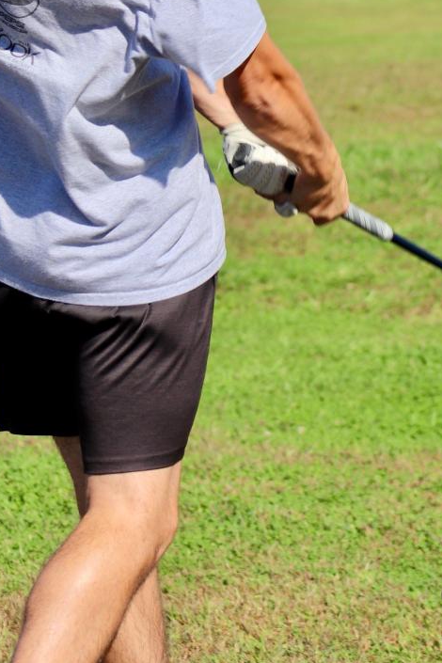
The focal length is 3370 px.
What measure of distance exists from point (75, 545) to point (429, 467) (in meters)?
4.95

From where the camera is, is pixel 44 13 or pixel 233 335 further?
pixel 233 335

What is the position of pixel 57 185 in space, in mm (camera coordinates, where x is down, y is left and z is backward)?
(-238, 267, -5501)

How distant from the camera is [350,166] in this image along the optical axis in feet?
62.9

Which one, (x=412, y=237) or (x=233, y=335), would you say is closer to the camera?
(x=233, y=335)

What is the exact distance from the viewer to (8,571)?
8.68 metres

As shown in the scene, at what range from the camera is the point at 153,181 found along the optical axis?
18.3 ft

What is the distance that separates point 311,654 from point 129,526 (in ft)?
7.23

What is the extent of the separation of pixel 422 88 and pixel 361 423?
14.8 metres

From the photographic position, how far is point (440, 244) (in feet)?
52.2

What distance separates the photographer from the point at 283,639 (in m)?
7.83

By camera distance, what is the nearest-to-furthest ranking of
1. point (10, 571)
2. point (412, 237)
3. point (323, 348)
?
point (10, 571) → point (323, 348) → point (412, 237)

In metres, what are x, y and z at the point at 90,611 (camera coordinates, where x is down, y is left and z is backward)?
(0.44, 0.21, -5.34)

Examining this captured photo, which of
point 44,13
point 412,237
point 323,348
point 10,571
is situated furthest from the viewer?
point 412,237

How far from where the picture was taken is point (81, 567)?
5.38 meters

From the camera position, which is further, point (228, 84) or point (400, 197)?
point (400, 197)

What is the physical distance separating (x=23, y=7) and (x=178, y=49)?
0.92ft

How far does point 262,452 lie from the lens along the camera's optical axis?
34.7 feet

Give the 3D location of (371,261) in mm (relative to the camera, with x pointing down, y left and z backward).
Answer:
(-323, -701, -15629)

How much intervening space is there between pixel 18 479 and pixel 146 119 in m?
4.55

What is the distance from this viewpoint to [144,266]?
18.2 feet

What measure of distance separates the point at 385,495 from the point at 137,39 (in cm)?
469

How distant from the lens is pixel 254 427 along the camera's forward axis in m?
11.1
